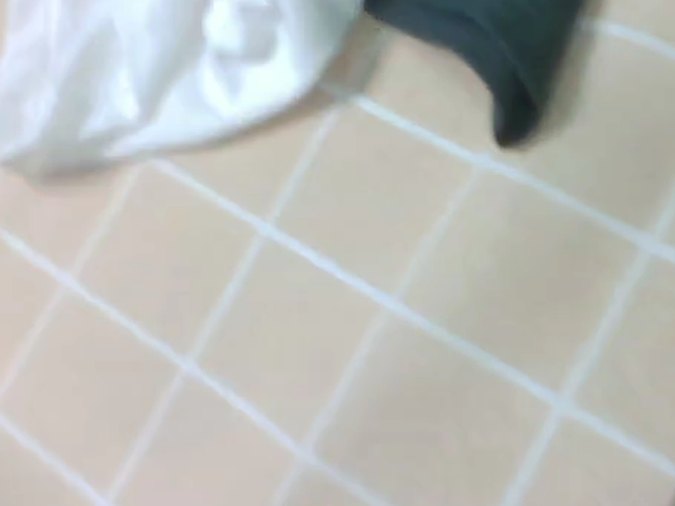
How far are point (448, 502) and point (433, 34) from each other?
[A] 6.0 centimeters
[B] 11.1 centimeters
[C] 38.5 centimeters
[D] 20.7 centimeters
[B]
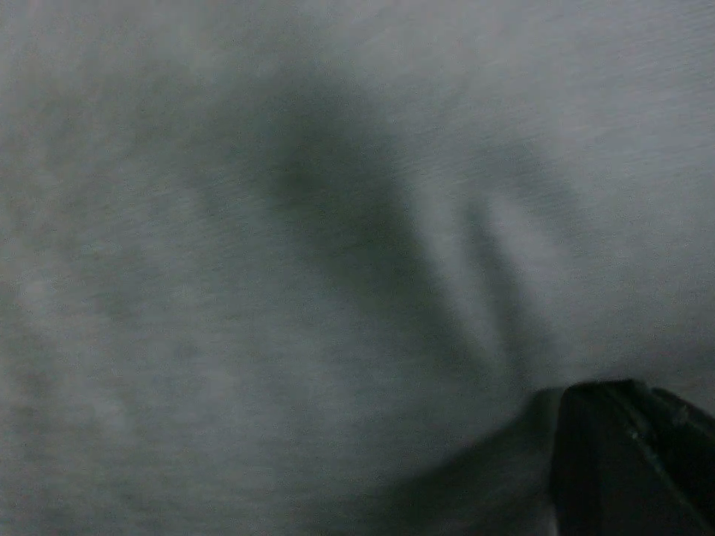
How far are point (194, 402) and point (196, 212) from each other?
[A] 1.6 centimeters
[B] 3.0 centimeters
[B]
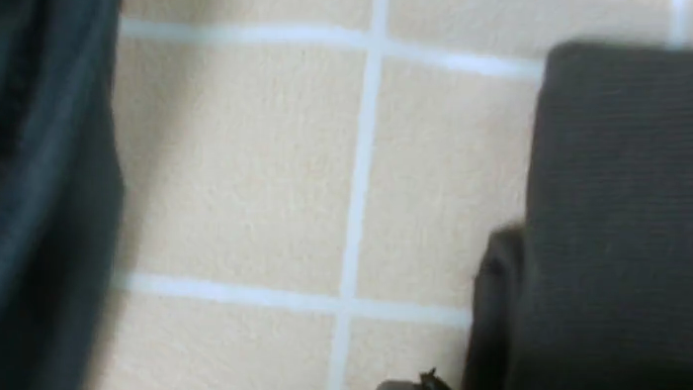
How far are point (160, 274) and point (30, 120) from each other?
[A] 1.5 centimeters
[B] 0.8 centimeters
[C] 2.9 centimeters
[C]
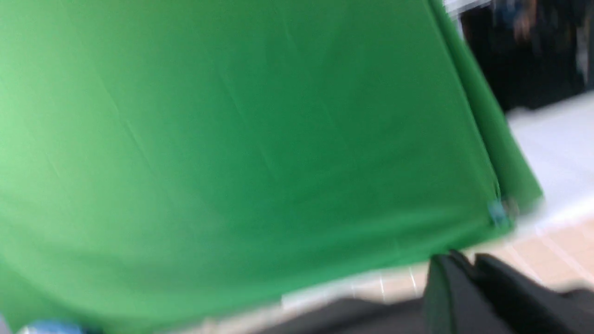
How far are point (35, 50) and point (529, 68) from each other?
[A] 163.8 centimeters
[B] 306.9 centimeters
[A]
